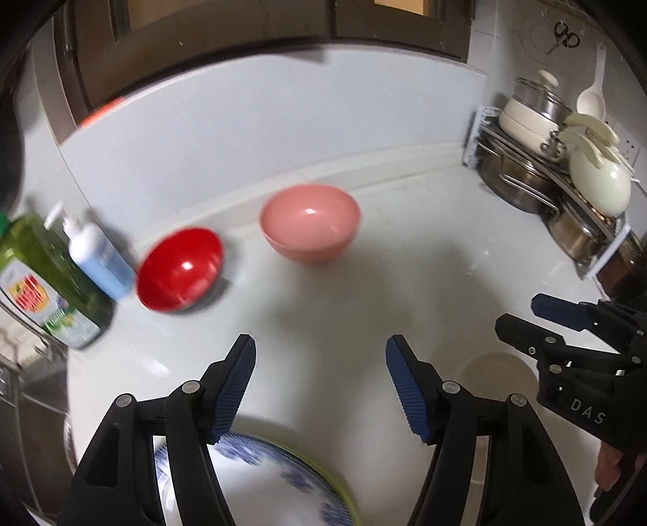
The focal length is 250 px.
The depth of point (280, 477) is 157mm.
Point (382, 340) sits 252mm from the camera.
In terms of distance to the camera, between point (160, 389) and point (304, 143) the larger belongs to point (304, 143).
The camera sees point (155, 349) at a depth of 246mm.
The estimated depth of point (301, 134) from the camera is 305mm.
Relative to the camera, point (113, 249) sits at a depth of 243mm.
